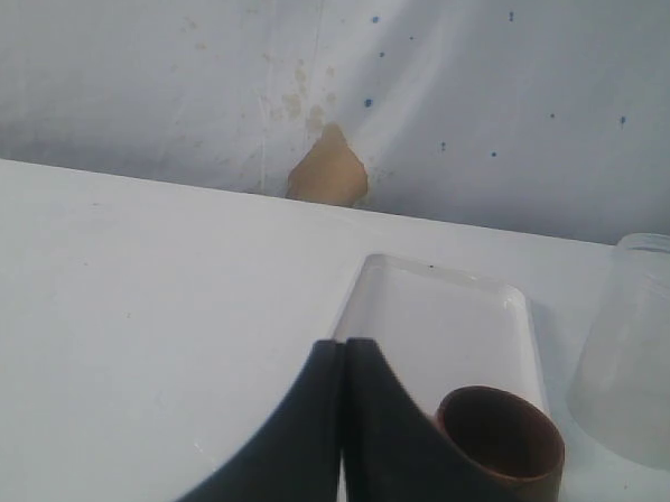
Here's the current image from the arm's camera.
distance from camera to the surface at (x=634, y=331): 0.382 meters
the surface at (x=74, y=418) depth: 0.373 meters
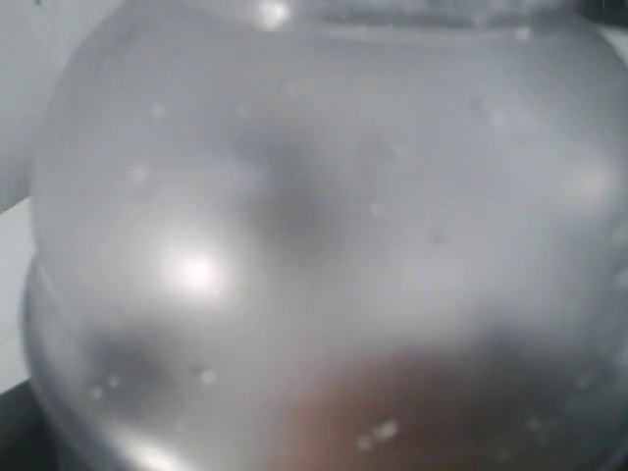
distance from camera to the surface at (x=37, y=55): 0.532 meters
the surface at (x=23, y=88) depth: 0.538 meters
